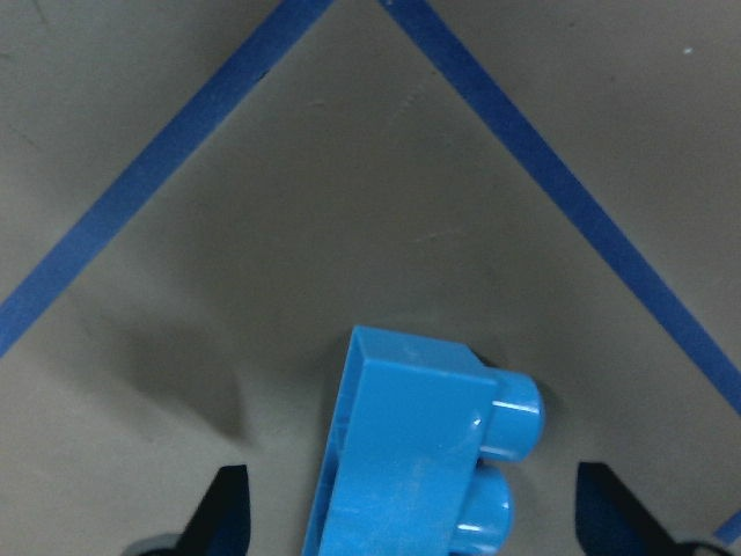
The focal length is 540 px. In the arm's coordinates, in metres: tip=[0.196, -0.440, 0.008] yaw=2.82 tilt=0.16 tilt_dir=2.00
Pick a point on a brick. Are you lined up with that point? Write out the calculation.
Brick: at (417, 465)
Where the gripper would land: (415, 472)
Offset right in the image ≈ -0.002 m
Offset up in the image ≈ 0.012 m
Image right, in the arm's axes = (cos(yaw), sin(yaw)) = (cos(2.82), sin(2.82)) = (-0.949, 0.316)
Image up, in the arm's axes = (-sin(yaw), cos(yaw)) = (-0.316, -0.949)
Move = offset right * image right + offset up * image up = -0.002 * (-0.949, 0.316) + 0.012 * (-0.316, -0.949) = (-0.002, -0.012) m
Target = tip + move = (0.196, -0.440) + (-0.002, -0.012) = (0.194, -0.452) m
Distance to move = sqrt((-0.002)^2 + (-0.012)^2) = 0.012 m
Lined up (within 0.02 m)? 0.012 < 0.02, so yes
